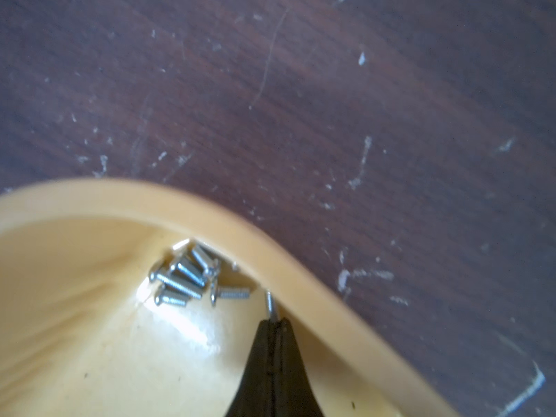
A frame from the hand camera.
Input: What distance separates the point at (30, 56) from the point at (252, 357) (centimetres)? Roughly is fine. Don't use digits.
Output: fifteen centimetres
Input: Between the point at (248, 80) and the point at (213, 150), what's the distance (centimetres)? Roughly is fine. Don't use digits.
Output: three centimetres
Input: Please report the distance between the lens and the point at (113, 340). Give it in centimetres. Roughly is fine. Don't use digits.
Output: ten centimetres
Input: Can you see whether the point at (501, 154) or the point at (252, 357) is farther from the camera?
Output: the point at (501, 154)
Input: Find the distance between the point at (264, 340) and the camera. Give it in centimetres. Roughly is fine. Don't use digits.
Output: eight centimetres
Input: How far apart are the point at (264, 340) and the point at (113, 340) in real space, point to point (centimetres)? Roughly is fine. Don't use digits.
Output: seven centimetres
